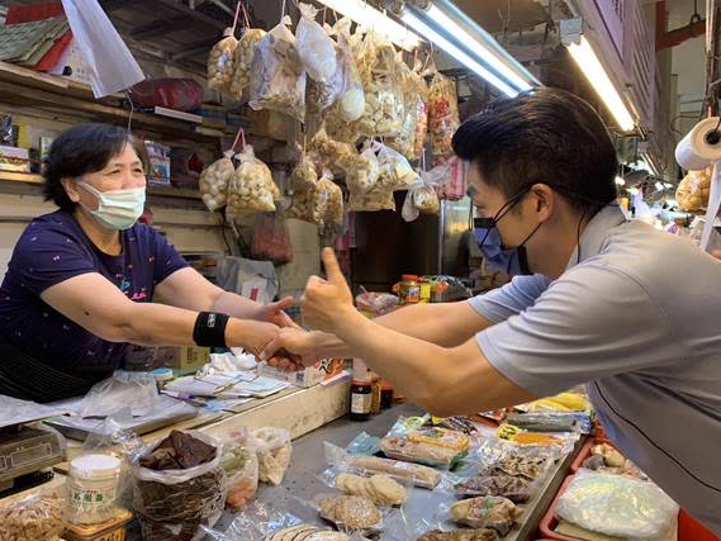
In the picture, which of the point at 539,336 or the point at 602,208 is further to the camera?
the point at 602,208

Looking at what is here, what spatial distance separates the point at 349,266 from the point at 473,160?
4.28 metres

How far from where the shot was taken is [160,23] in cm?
408

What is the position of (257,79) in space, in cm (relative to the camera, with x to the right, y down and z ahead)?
(-44, -82, 268)

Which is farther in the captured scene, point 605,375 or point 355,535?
point 355,535

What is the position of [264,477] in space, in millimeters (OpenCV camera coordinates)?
(-284, 609, 1834)

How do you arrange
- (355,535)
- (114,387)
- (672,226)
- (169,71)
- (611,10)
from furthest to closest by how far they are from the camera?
(672,226), (169,71), (611,10), (114,387), (355,535)

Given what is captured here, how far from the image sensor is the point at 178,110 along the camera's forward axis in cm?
394

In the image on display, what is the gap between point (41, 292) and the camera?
1874mm

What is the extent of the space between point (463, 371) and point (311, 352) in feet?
3.02

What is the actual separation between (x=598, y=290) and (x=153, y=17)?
3819 millimetres

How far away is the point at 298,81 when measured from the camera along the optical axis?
8.94 feet

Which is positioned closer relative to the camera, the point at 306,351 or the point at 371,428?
the point at 306,351

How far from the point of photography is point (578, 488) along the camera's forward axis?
199 cm

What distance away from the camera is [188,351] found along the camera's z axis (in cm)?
271

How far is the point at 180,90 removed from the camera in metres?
3.95

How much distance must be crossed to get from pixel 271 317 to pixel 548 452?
1088 mm

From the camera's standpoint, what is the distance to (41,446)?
1.39 metres

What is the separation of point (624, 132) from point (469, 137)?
15.4ft

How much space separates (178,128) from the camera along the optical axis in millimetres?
4105

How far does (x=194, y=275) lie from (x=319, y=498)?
111cm

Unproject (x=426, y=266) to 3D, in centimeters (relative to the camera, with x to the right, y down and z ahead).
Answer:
(63, -4, 602)

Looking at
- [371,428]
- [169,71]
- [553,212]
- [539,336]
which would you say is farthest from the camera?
[169,71]
